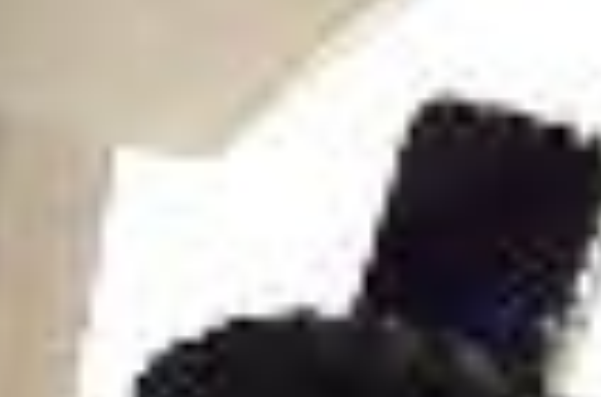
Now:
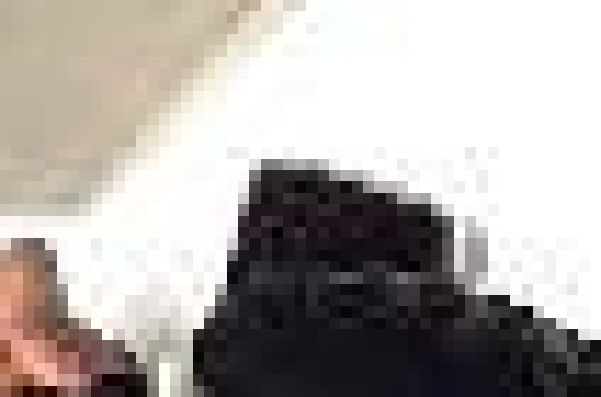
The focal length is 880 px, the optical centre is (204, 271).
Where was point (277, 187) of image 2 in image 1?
[439, 122]
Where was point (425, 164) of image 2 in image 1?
[588, 106]
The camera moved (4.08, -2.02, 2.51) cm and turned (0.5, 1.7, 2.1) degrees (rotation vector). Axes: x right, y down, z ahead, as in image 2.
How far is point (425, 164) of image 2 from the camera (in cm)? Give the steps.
In image 1: (588, 106)
Lens distortion: too large to triangulate
Depth ≈ 21.0 cm
